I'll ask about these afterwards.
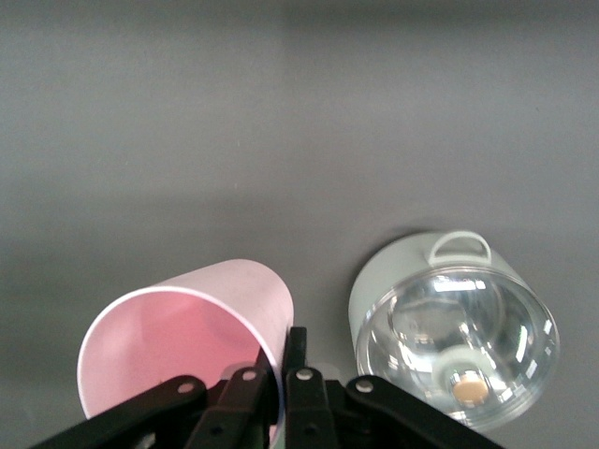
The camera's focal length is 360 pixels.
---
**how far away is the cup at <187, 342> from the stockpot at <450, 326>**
0.457 m.

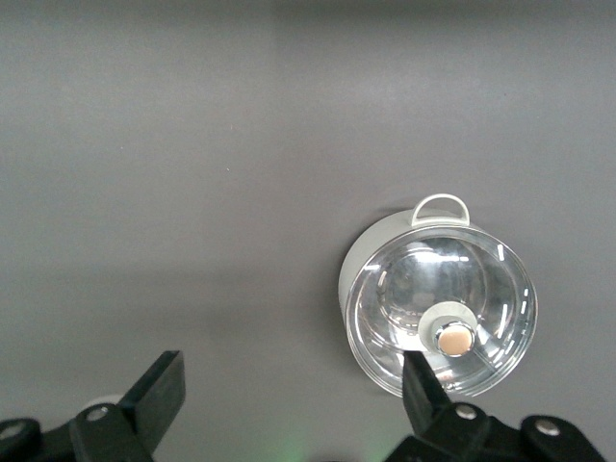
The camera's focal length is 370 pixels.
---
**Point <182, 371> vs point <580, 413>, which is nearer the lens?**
Point <182, 371>.

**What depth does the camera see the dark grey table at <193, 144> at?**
0.561 m.

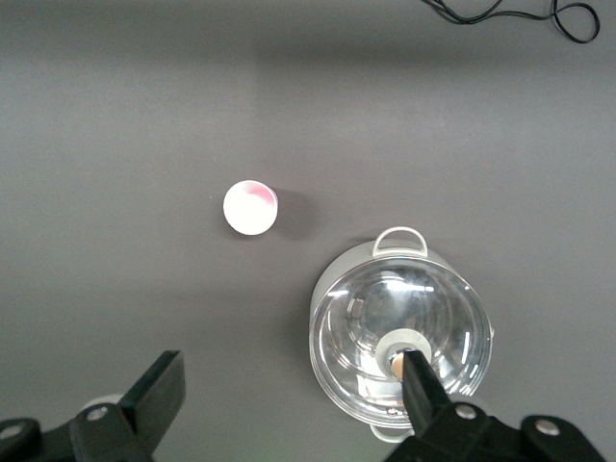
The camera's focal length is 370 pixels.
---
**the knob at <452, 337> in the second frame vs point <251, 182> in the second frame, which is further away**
Point <251, 182> in the second frame.

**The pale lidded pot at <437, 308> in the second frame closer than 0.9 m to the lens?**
Yes.

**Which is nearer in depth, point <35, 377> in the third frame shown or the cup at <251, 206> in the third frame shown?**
The cup at <251, 206> in the third frame shown.

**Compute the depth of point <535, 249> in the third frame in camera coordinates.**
0.600 m.

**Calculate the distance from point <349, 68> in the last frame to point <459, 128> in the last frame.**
0.194 m.

